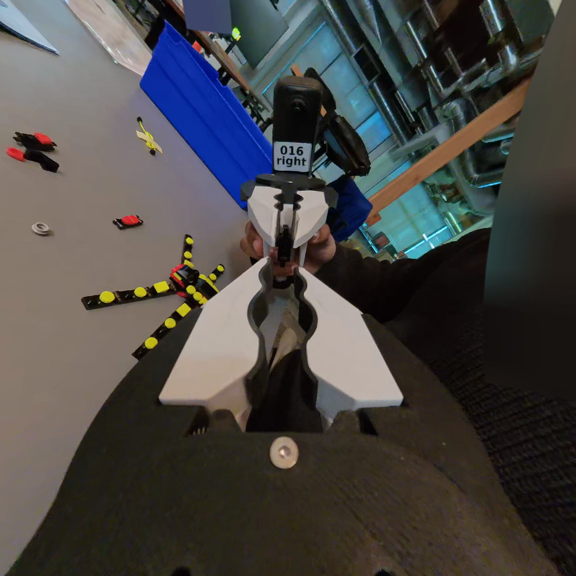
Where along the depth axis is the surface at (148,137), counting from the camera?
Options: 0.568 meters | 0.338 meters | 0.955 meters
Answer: 0.338 meters
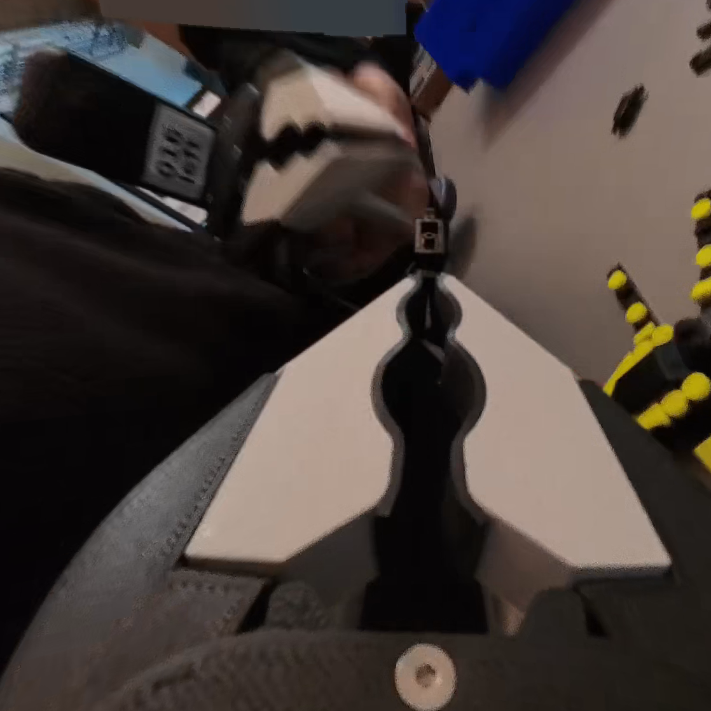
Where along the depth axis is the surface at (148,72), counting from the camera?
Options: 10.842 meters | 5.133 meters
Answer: 5.133 meters
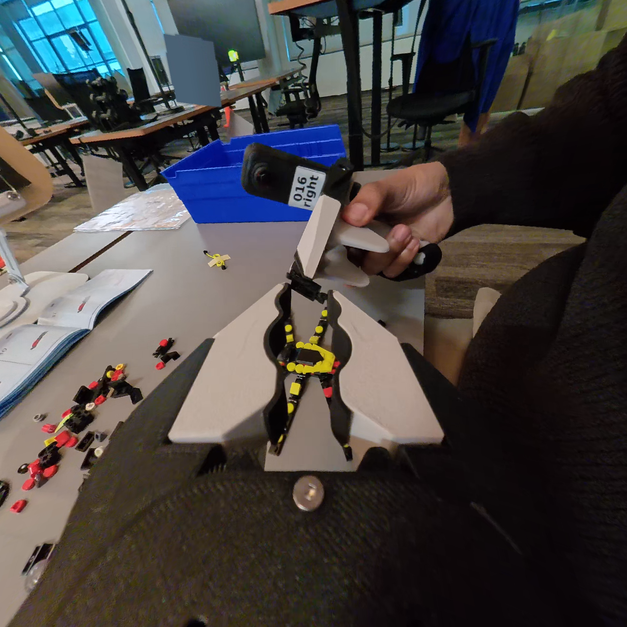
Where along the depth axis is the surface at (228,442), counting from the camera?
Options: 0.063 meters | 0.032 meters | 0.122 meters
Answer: 0.063 meters
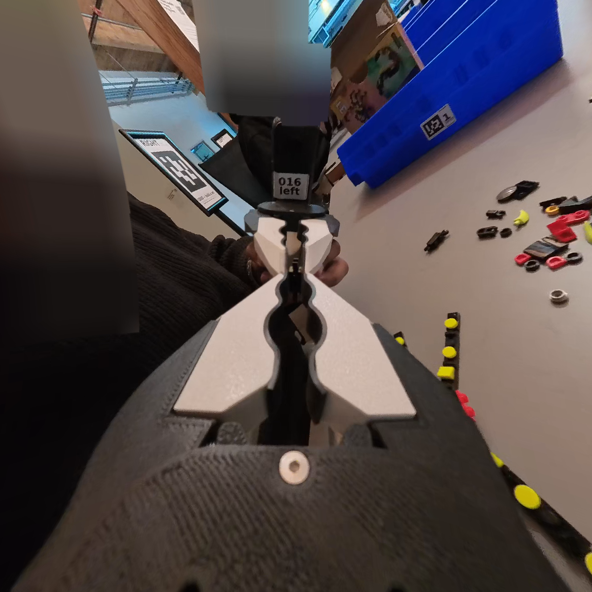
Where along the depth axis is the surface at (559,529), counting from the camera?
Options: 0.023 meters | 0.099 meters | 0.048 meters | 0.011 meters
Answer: 0.099 meters
